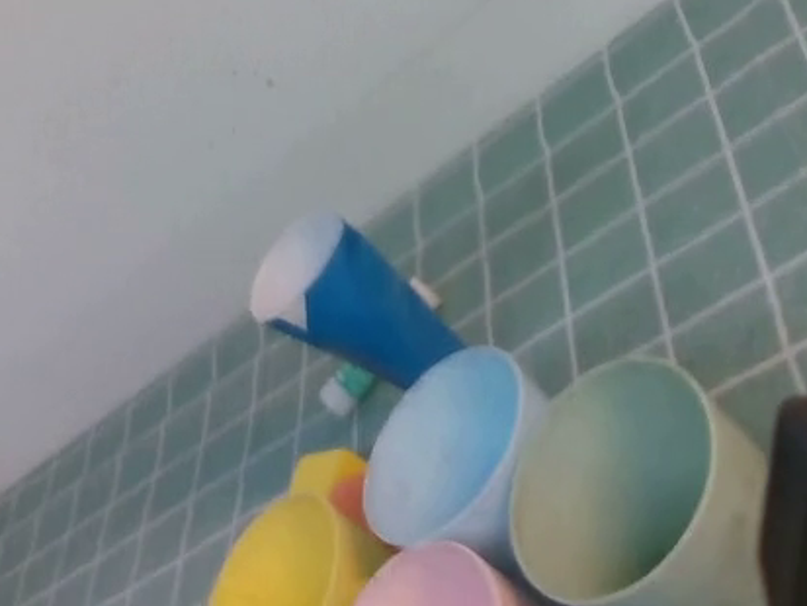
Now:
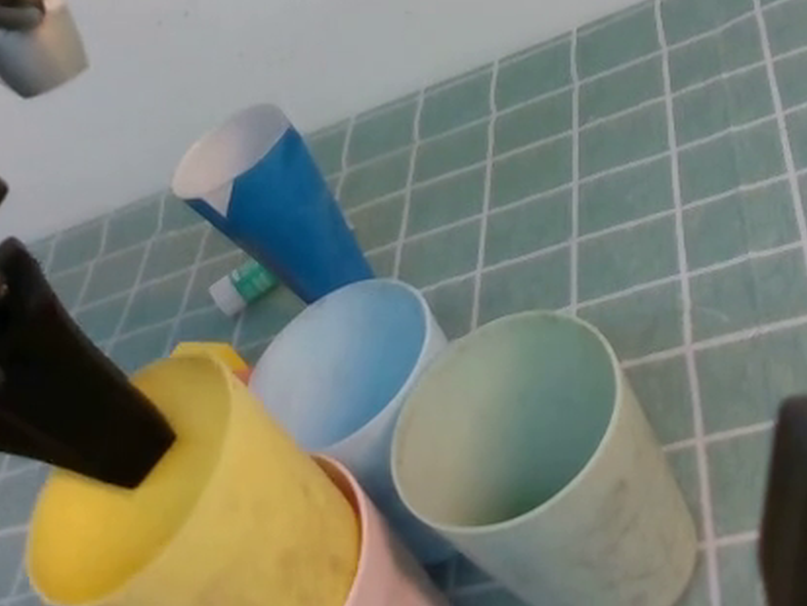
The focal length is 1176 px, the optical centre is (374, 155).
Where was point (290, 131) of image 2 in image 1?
[347, 231]
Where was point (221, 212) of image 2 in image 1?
[301, 325]
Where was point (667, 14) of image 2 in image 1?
[689, 9]
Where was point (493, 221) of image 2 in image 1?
[571, 263]
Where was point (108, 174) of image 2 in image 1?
[203, 300]
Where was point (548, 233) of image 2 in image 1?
[625, 263]
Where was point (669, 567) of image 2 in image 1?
out of view
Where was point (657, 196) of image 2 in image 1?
[722, 200]
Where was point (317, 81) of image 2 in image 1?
[372, 162]
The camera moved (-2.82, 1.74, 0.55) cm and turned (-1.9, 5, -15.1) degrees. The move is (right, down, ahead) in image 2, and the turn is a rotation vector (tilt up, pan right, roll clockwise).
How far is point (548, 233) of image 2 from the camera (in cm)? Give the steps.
Same point in image 1: (625, 263)
Lens distortion: small
With the camera's turn undone = (625, 263) rotated by (1.9, -5, 15.1) degrees = (489, 270)
Shift in x = 489 - 548 = -59 px
Pixels from centre = 489 - 374 = 115 px
Depth = (focal length × move right - pixels from centre × move ahead) / shift = (1176 × (-2.82) - 115 × 0.55) / (-59) = (-3316.32 - 63.25) / (-59) = -3379.57 / (-59) = 57.3 cm
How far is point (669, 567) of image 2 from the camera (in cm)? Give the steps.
Same point in image 1: out of view, so can't triangulate
Depth ≈ 39.0 cm
